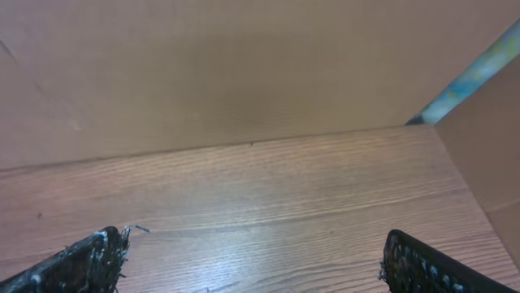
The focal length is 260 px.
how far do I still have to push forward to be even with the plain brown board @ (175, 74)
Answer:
303 mm forward.
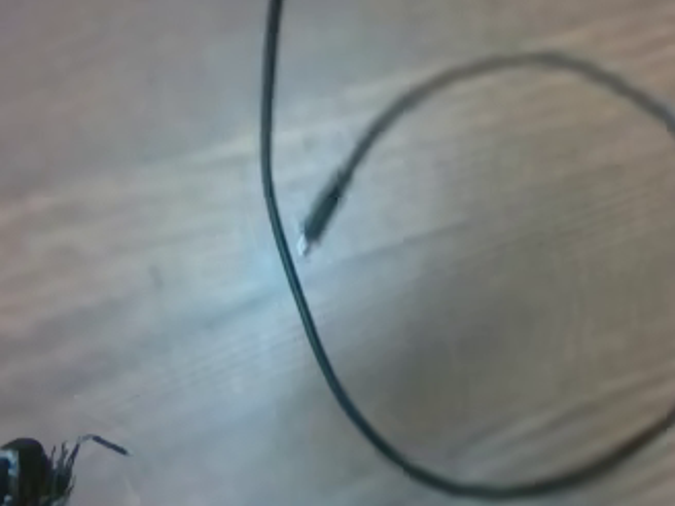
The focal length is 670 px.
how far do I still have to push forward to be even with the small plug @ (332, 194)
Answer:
213 mm forward.
